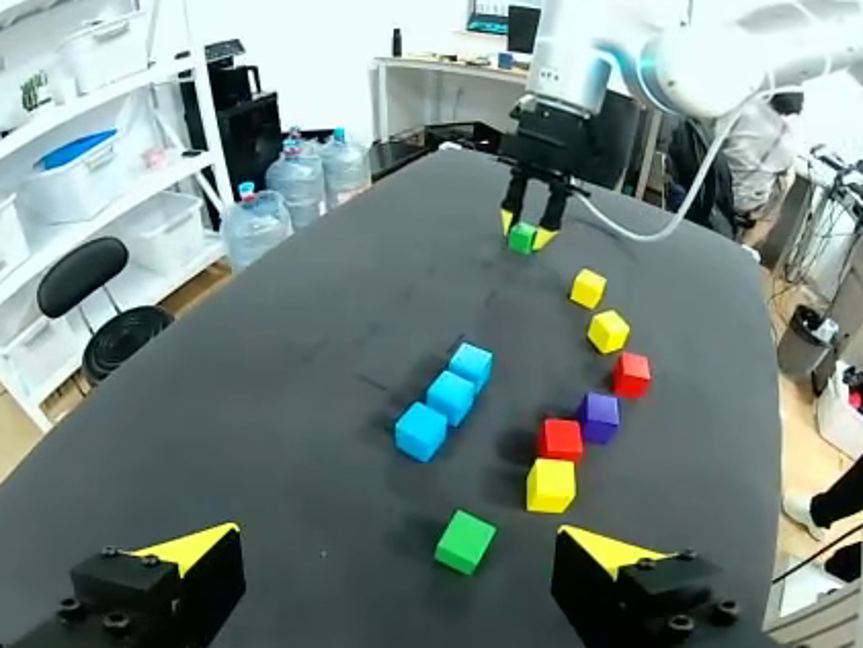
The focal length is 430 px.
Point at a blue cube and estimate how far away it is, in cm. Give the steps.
Position in the image: (421, 427)
Opposite edges: (407, 454), (432, 410)
Span in the image = √((432 − 407)² + (454 − 410)²) = 51 px
True span ≈ 4.1 cm
Distance = focal length × true span / span in the image = 430 × 4.1 / 51 = 34.6 cm
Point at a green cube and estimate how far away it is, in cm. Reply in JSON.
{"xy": [466, 540], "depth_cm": 27.0}
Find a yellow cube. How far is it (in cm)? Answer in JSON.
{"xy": [552, 478], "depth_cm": 29.7}
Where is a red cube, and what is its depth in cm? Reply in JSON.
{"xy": [562, 435], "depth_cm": 32.2}
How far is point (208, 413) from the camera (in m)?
0.379
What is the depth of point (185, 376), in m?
0.409
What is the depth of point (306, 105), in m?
2.173
